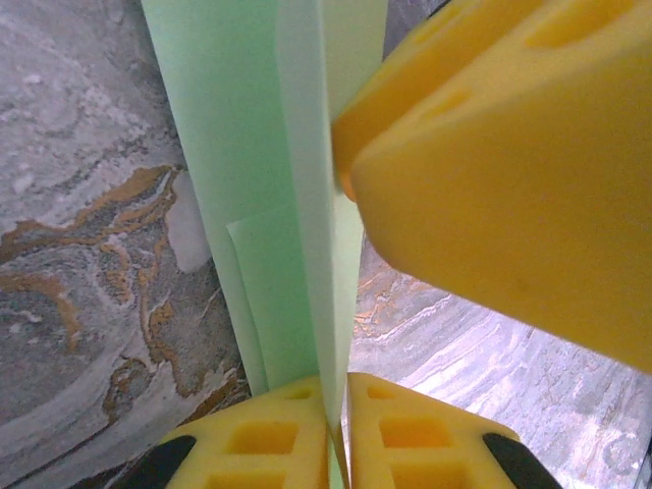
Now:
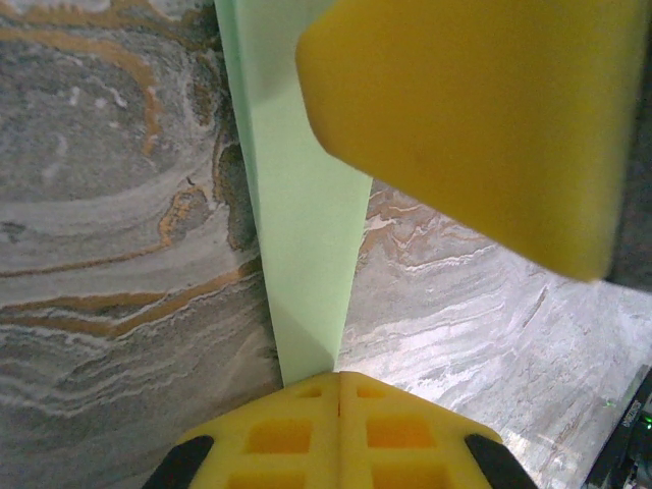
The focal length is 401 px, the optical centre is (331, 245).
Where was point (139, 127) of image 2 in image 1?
[59, 332]
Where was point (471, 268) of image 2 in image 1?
[451, 309]
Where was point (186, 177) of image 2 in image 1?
[119, 355]
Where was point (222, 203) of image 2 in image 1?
[162, 361]
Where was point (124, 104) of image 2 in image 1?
[39, 319]
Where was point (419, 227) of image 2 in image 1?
[380, 296]
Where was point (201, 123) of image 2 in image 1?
[120, 302]
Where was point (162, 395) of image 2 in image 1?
out of view
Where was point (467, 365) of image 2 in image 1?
[471, 398]
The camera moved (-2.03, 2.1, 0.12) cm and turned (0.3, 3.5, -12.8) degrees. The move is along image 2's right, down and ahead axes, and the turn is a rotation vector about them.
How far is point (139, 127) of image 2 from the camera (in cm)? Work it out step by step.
Match in image 1: (59, 332)
Lens distortion: small
With the camera's turn undone = (59, 332) rotated by (-0.3, -3.5, 12.8) degrees = (8, 270)
Disparity in y = 270 - 127 = 143 px
Pixels from centre = 270 - 245 = 25 px
Depth = (focal length × move down - pixels from centre × move ahead) / disparity = (401 × 2.1 - 25 × 0.12) / 143 = (842.1 - 3) / 143 = 839.1 / 143 = 5.9 cm
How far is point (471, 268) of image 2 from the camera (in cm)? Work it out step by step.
Match in image 1: (451, 309)
Lens distortion: small
With the camera's turn undone = (451, 309) rotated by (-0.3, -3.5, 12.8) degrees = (408, 332)
Disparity in y = 332 - 268 = 64 px
Pixels from centre = 332 - 245 = 87 px
Depth = (focal length × move down - pixels from centre × move ahead) / disparity = (401 × 2.1 - 87 × 0.12) / 64 = (842.1 - 10.44) / 64 = 831.66 / 64 = 13.0 cm
